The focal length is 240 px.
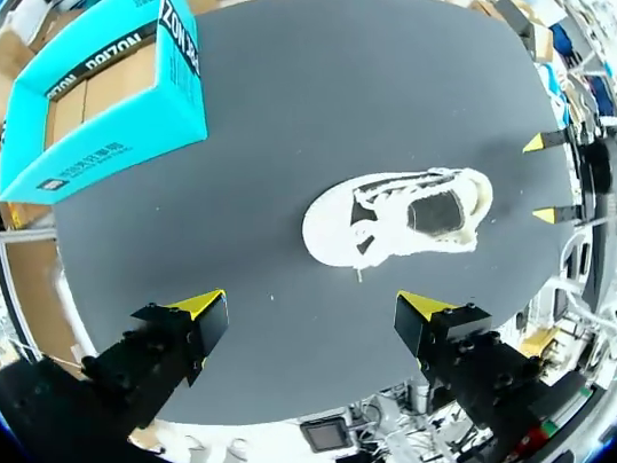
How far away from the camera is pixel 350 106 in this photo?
0.288 m

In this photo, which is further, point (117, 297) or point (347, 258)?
point (117, 297)

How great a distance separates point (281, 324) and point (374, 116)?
306 millimetres

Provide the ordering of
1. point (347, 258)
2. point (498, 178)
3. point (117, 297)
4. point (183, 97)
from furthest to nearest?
point (498, 178), point (117, 297), point (347, 258), point (183, 97)

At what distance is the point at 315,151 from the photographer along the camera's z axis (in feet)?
0.948

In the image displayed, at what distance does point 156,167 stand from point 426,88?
41.4 centimetres

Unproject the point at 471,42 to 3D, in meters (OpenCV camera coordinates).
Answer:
(0.339, -0.379, 0.296)

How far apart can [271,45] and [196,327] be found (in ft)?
1.176

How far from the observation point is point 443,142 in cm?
30.3

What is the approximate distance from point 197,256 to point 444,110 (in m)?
0.417

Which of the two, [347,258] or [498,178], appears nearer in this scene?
[347,258]

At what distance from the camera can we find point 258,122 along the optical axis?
27.9cm

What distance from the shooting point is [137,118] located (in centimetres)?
16.1

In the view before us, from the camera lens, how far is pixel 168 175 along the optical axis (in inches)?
10.81

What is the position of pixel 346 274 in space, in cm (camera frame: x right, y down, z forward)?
(4.8, 5.5, 30.5)

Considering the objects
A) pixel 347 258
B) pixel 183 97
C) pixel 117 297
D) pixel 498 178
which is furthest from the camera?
pixel 498 178

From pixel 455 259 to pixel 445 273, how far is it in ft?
0.085

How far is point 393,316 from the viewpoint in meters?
0.318

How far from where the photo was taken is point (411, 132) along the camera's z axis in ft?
0.977

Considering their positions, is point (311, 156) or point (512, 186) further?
point (512, 186)

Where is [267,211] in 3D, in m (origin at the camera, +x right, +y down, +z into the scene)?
(-0.050, -0.024, 0.290)

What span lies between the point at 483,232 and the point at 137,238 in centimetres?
52.6

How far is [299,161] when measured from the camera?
0.288 meters
